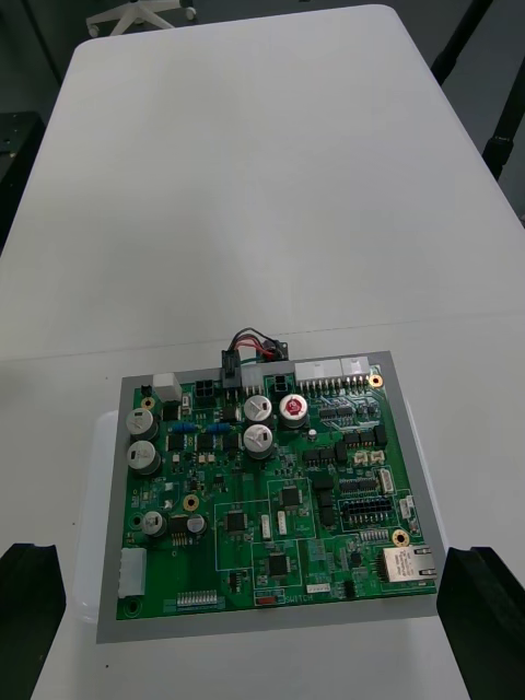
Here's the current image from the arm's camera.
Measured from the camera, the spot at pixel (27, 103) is 2.397 m away.
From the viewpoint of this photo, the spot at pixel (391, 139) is 0.686 m away.
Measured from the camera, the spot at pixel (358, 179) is 0.635 m away.
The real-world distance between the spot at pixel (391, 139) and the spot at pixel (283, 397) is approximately 0.581 m.
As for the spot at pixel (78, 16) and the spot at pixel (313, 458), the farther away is the spot at pixel (78, 16).
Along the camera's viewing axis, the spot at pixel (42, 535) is 0.388 m out.
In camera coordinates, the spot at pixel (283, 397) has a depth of 0.285 m.
